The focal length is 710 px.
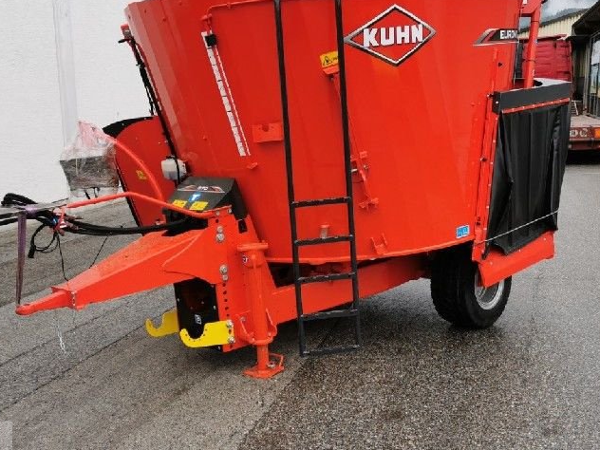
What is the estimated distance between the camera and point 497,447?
350 centimetres

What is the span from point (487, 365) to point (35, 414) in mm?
2782

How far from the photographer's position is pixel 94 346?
511cm

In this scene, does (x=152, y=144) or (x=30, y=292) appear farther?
(x=30, y=292)

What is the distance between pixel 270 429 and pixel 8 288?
4285 millimetres

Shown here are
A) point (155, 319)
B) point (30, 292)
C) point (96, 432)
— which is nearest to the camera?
point (96, 432)

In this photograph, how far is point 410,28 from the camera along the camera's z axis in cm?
402

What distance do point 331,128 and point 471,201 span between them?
3.62ft

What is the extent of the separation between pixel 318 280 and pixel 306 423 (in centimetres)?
93

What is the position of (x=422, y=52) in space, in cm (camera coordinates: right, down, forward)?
(70, -98, 409)

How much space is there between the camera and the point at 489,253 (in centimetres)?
488

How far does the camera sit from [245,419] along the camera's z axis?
3.86m

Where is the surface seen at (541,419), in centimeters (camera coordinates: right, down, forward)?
(128, 103, 380)

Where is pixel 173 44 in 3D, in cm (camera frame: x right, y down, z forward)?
(-76, -108, 423)

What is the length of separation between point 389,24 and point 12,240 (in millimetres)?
7327

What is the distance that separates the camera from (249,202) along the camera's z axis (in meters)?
4.40

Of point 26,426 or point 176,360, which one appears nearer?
point 26,426

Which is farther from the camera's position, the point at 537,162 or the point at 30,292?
the point at 30,292

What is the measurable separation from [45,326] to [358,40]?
344 centimetres

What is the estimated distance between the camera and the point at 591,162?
1687 centimetres

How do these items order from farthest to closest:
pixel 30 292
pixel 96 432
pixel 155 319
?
pixel 30 292, pixel 155 319, pixel 96 432

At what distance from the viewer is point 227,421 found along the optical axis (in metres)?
3.84

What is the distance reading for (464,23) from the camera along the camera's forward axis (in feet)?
13.8
